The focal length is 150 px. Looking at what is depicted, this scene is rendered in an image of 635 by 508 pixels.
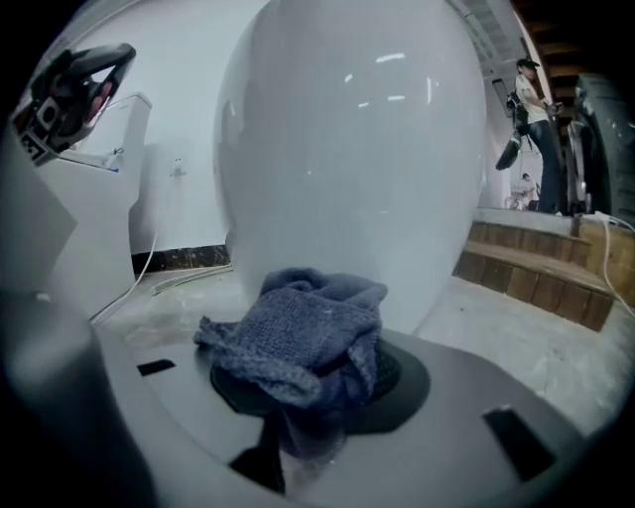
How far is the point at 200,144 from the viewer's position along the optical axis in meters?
0.430

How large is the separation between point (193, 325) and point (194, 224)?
435 millimetres

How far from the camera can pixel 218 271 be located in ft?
1.649

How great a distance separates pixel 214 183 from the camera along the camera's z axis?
493mm

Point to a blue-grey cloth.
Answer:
[303,332]

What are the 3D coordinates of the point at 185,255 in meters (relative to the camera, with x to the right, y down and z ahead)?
(-0.581, 0.020, 0.498)

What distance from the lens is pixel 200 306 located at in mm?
312

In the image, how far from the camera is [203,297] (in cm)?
34.7

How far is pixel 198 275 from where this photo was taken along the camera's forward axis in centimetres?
46.0

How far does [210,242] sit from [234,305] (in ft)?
1.154

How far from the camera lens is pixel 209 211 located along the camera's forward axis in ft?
1.664

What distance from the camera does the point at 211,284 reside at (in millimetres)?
414

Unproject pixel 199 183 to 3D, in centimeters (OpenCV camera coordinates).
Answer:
(-49.2, -27.1, 46.8)
